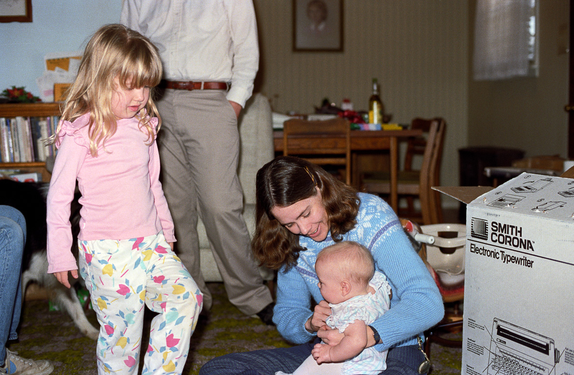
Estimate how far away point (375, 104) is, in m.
3.342
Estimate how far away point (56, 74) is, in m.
2.740
